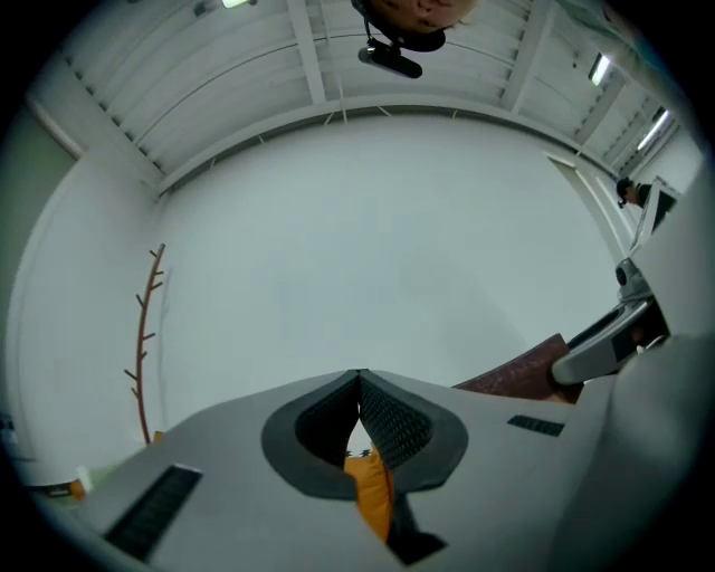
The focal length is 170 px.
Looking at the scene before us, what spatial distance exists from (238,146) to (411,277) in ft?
6.540

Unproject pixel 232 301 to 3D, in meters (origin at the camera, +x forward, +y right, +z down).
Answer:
(0.697, -0.594, 0.064)

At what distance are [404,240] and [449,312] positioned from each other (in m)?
0.343

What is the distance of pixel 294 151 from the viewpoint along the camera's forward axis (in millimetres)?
1023

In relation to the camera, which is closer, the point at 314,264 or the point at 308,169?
the point at 314,264

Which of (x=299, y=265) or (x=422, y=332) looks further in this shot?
(x=299, y=265)

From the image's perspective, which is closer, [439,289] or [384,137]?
[439,289]

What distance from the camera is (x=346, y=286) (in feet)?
2.166

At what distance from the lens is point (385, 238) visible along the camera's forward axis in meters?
0.707

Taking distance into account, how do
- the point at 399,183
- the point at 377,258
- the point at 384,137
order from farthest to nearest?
the point at 384,137
the point at 399,183
the point at 377,258

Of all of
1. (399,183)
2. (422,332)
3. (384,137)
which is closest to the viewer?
(422,332)

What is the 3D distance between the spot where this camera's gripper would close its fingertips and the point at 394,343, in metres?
0.506

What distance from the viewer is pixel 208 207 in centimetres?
95.5

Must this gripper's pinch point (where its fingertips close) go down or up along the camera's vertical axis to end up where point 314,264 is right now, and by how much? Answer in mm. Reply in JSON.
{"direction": "up", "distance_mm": 154}

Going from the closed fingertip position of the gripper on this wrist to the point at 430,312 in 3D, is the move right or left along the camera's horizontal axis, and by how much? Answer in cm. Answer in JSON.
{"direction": "right", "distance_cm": 26.0}

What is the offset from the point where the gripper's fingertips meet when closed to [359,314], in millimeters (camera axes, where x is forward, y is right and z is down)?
(513, -4, 47)

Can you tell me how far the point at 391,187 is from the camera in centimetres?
80.0

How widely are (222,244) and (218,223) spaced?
206 millimetres

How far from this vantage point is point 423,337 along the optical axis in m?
0.572

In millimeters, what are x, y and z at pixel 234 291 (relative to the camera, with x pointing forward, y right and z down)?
(712, -599, 16)

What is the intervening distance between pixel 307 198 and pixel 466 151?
1.117 meters

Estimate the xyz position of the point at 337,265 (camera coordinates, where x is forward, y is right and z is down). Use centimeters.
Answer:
(69.2, -8.3, -9.2)

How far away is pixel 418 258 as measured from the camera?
2.181 feet

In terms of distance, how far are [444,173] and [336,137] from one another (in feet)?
2.749

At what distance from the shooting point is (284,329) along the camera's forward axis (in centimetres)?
63.5

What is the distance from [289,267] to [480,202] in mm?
1007

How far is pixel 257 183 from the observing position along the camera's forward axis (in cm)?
94.1
